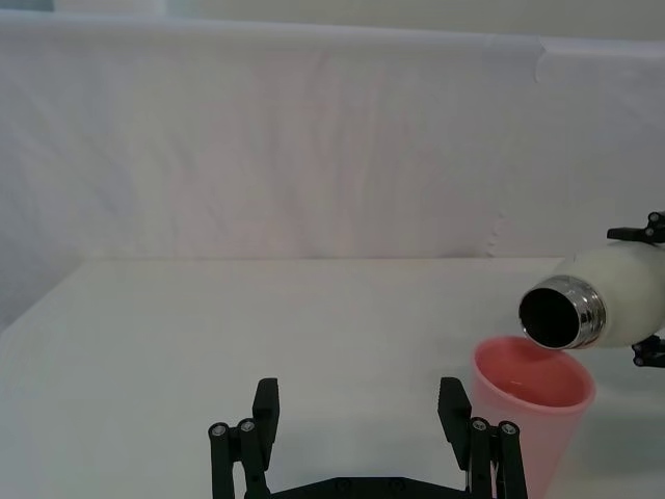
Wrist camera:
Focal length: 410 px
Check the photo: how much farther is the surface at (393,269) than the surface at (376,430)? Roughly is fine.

Approximately 27 centimeters.

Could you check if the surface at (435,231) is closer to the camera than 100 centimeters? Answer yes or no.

Yes.

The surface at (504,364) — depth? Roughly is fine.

Approximately 29 centimeters.

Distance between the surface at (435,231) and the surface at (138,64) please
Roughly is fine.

Approximately 45 centimeters.

